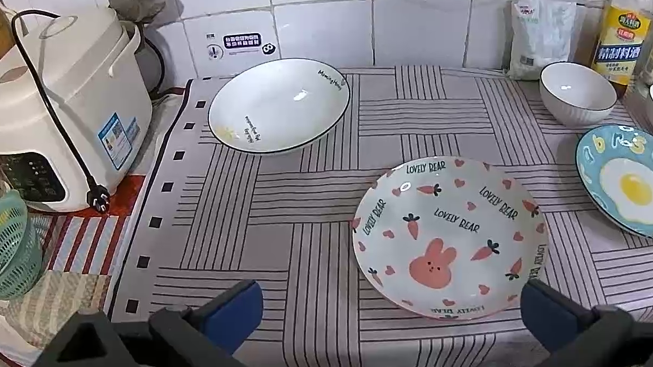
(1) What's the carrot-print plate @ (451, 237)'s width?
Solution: 20.1cm
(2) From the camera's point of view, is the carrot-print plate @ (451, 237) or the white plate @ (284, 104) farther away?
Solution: the white plate
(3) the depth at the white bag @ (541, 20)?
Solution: 55.9cm
